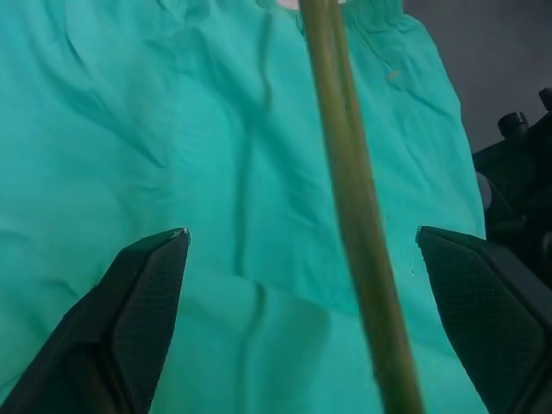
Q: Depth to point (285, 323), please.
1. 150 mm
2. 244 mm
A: 1. 150 mm
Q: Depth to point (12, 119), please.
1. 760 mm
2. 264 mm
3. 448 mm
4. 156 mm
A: 4. 156 mm
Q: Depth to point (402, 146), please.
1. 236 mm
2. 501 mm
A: 1. 236 mm
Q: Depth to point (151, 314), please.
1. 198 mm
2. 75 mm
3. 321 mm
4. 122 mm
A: 2. 75 mm
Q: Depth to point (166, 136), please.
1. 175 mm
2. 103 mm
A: 1. 175 mm
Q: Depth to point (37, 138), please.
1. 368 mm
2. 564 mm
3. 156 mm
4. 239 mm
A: 3. 156 mm
